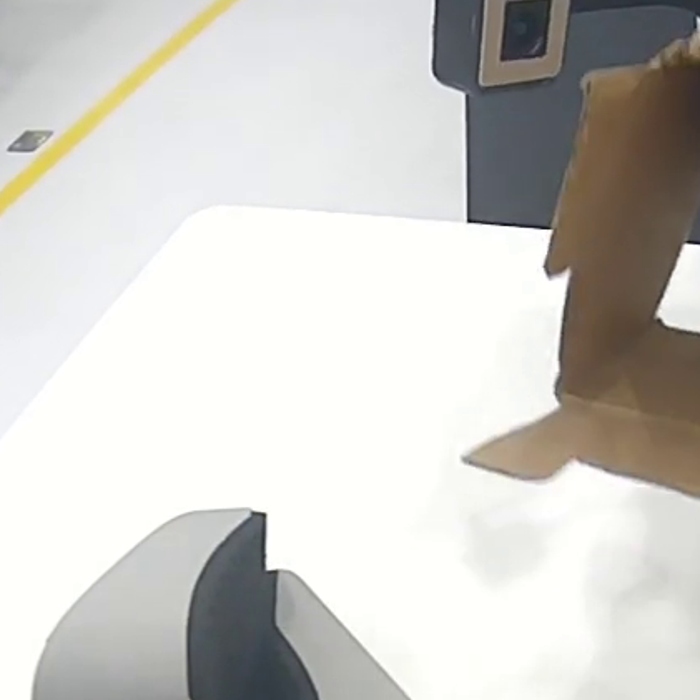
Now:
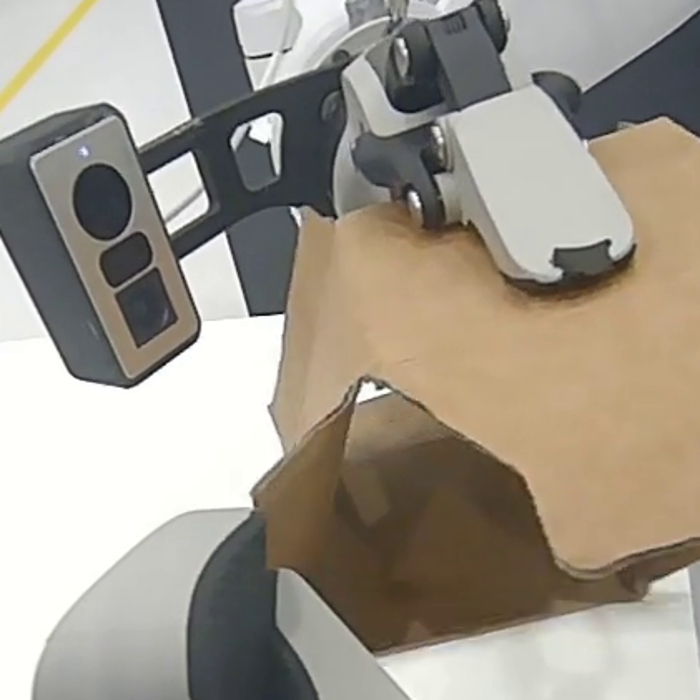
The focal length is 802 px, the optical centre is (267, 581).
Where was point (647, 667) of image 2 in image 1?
out of view
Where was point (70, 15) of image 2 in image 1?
out of view
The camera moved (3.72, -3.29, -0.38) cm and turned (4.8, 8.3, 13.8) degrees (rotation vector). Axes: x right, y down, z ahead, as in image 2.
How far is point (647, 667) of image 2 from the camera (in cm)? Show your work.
Same point in image 1: out of view, so can't triangulate
Depth by eye ~ 41.5 cm
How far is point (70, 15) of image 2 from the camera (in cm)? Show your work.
Same point in image 1: out of view, so can't triangulate
Depth by eye ~ 333.0 cm
